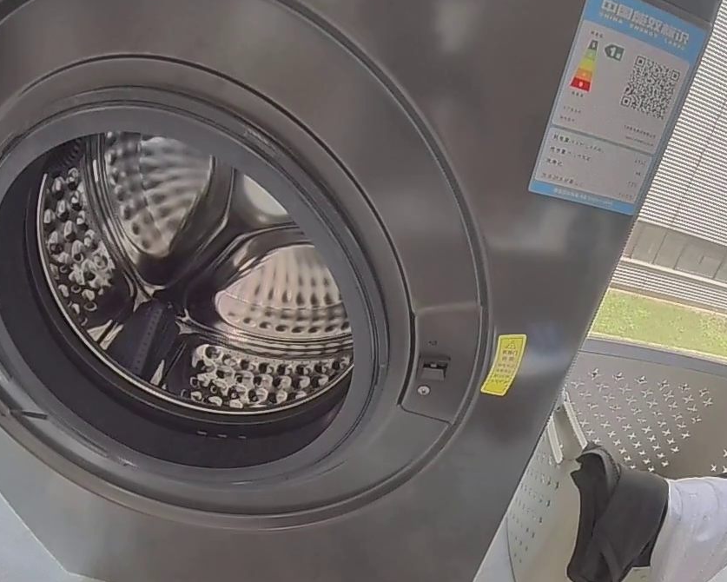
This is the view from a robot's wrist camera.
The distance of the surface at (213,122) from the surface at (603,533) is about 47 cm.
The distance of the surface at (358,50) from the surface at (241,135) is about 8 cm.
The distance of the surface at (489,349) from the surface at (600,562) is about 30 cm.
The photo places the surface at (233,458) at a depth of 42 cm.
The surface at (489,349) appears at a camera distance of 30 cm.
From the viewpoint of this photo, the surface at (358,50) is 22 cm away.
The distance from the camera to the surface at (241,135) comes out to 25 cm.
